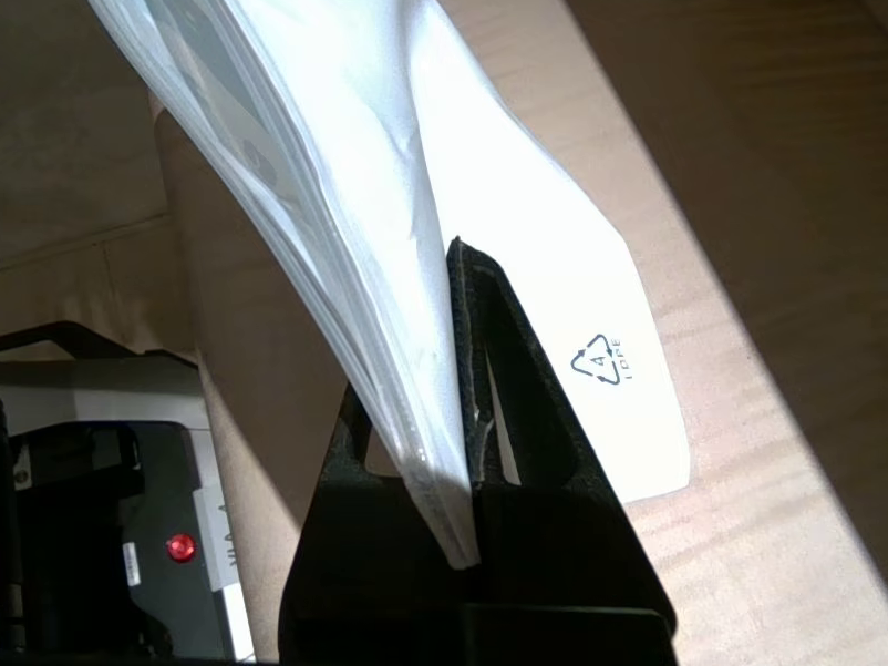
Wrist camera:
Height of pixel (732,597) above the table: 0.0 centimetres
